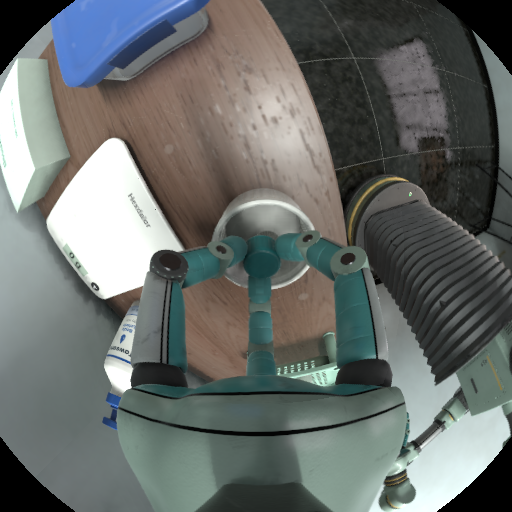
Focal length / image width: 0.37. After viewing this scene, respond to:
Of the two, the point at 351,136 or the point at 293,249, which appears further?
the point at 351,136

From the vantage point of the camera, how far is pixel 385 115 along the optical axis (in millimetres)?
657

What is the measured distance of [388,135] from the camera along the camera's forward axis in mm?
722

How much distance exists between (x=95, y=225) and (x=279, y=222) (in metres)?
0.22

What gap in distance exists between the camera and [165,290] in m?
0.06

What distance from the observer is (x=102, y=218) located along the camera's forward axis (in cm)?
16.3

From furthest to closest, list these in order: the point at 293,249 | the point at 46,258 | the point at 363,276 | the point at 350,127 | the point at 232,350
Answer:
the point at 350,127 > the point at 232,350 > the point at 46,258 > the point at 293,249 > the point at 363,276

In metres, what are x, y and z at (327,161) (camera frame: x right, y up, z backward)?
(0.068, 0.089, -0.154)

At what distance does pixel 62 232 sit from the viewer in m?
0.17

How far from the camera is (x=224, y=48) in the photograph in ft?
0.30

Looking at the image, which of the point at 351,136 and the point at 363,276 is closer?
the point at 363,276

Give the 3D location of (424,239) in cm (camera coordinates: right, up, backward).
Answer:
(61.9, 6.1, -49.7)

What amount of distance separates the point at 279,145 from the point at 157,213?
0.432ft

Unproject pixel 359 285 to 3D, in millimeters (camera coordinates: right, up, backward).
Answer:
(39, -11, -63)

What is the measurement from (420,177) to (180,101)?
141.1 cm

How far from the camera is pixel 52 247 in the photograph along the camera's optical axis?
19.2 centimetres

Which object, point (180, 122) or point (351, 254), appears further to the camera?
point (180, 122)

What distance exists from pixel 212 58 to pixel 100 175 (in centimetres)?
15.7

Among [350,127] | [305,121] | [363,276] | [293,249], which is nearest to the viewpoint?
[363,276]

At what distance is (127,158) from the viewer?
0.13 m

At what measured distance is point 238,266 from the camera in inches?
7.47

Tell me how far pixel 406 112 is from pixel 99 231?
1409mm

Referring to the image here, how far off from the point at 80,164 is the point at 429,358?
938mm
